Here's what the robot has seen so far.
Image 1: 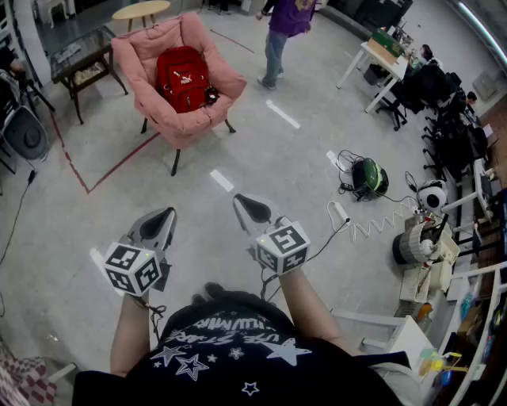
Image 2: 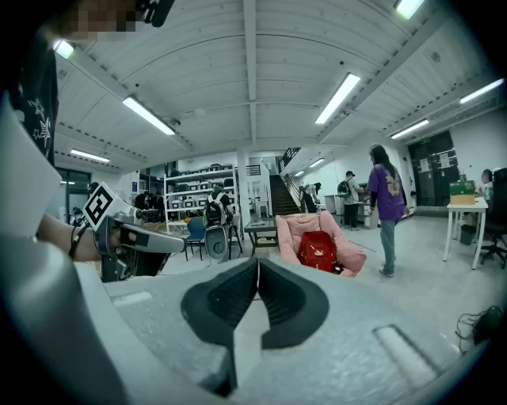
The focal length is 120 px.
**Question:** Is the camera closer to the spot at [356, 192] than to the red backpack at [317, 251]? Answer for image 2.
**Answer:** No.

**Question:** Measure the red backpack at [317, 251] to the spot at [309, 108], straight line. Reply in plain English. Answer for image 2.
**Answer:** Measured in 3D, the distance from the red backpack at [317, 251] to the spot at [309, 108] is 2.76 m.

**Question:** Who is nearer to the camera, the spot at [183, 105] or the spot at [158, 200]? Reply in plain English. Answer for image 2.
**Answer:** Between the spot at [183, 105] and the spot at [158, 200], the lens is nearest to the spot at [183, 105].

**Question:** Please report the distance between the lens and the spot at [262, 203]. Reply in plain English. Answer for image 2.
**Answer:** From the lens, the spot at [262, 203] is about 5.74 m away.

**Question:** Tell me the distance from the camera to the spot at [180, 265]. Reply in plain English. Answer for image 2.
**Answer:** The spot at [180, 265] is at a depth of 1.83 m.

